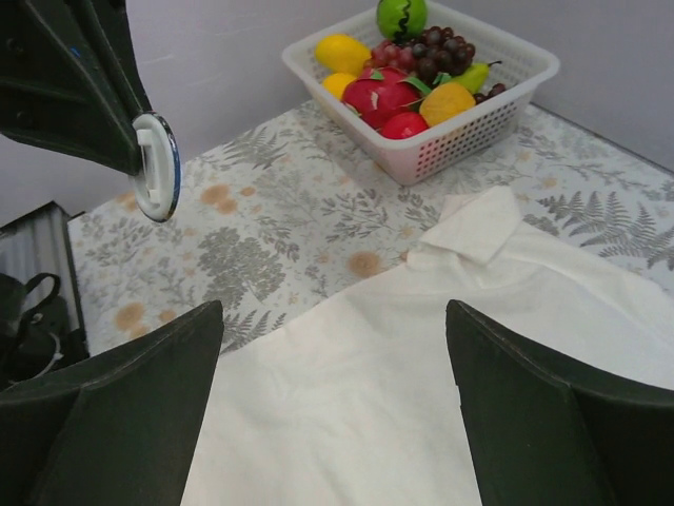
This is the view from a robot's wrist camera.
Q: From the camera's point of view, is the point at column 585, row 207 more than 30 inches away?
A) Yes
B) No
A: B
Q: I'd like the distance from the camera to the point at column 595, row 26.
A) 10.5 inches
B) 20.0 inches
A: B
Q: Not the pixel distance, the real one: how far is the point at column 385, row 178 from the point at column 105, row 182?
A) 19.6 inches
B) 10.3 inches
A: A
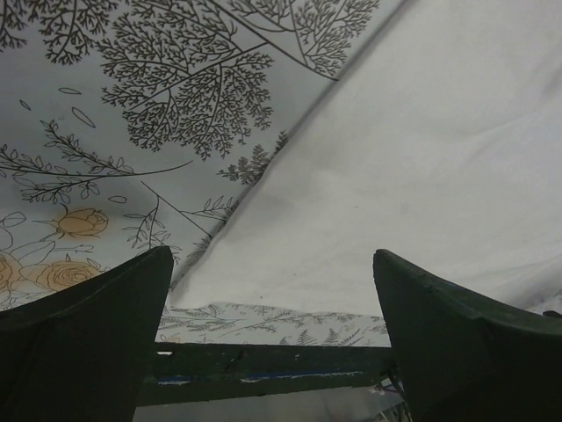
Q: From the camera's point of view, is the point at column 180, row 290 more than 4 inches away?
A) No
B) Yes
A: B
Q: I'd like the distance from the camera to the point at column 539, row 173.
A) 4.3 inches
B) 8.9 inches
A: B
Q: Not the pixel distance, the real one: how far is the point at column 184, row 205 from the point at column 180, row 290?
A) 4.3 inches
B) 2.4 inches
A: B
